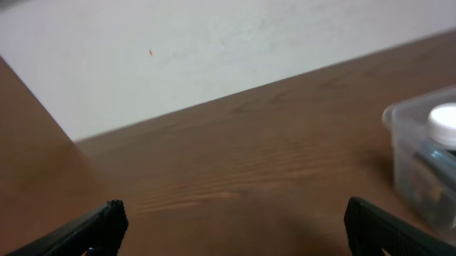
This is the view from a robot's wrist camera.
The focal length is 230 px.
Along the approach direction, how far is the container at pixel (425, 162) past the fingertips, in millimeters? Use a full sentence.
Depth-wise, along the approach, the container lies in front of the fingers by 83 millimeters.

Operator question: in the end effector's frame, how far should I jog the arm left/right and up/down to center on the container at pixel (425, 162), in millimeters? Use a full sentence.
To line the gripper up with the container at pixel (425, 162) in its own frame, it should move 158 millimeters to the right and 34 millimeters down.

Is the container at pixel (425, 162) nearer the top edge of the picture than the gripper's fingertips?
Yes.

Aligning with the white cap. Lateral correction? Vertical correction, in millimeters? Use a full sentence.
Pointing the fingers straight at the white cap calls for a shift of 161 millimeters to the right and 6 millimeters up.

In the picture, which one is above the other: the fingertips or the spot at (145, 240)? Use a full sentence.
In the picture, the fingertips are above the spot at (145, 240).

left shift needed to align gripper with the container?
No.

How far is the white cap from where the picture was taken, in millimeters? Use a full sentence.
The white cap lies at roughly 172 millimeters from the camera.

